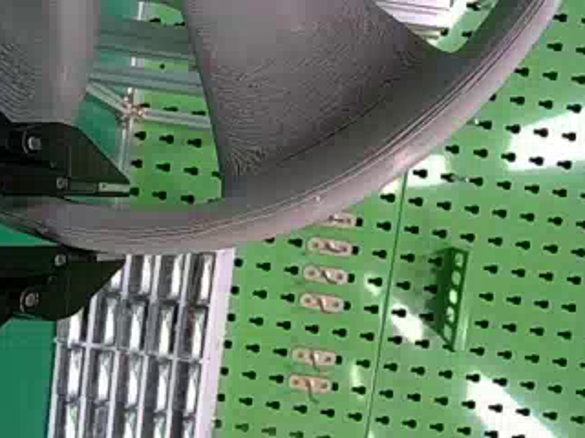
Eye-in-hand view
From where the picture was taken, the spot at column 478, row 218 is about 70 centimeters away.
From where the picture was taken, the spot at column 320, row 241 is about 70 centimeters away.
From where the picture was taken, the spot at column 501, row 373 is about 71 centimeters away.
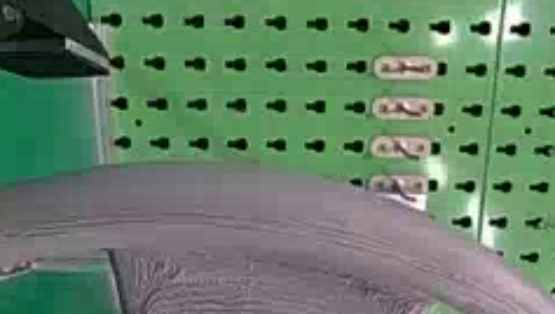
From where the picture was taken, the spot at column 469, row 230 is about 66 centimeters away.
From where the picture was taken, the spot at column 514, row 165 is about 64 centimeters away.
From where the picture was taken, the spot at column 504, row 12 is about 60 centimeters away.
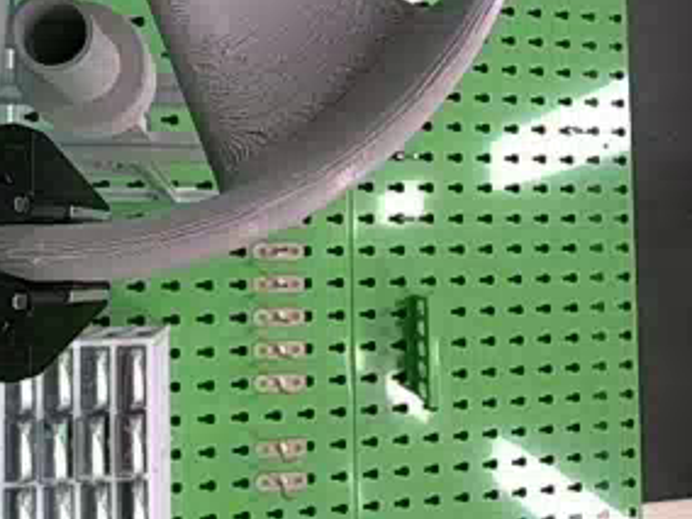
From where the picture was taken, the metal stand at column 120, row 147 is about 37 centimeters away.
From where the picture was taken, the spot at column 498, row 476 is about 87 centimeters away.
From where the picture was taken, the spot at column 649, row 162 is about 102 centimeters away.
